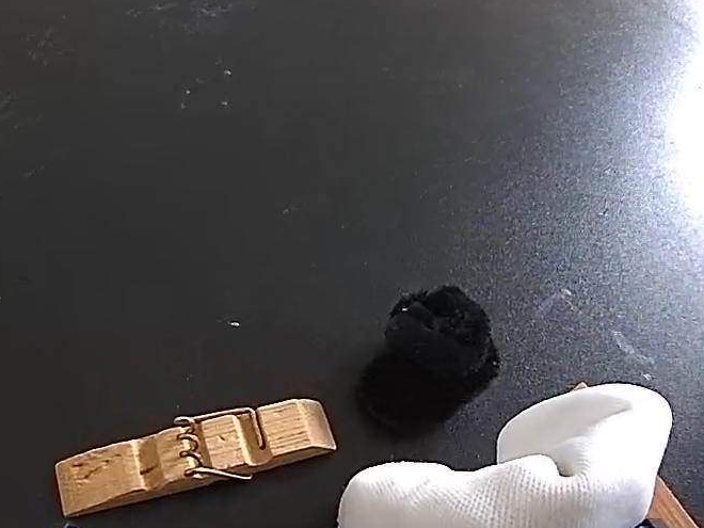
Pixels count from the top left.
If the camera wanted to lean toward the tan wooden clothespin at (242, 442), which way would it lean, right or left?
left

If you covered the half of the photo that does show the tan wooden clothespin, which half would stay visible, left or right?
right

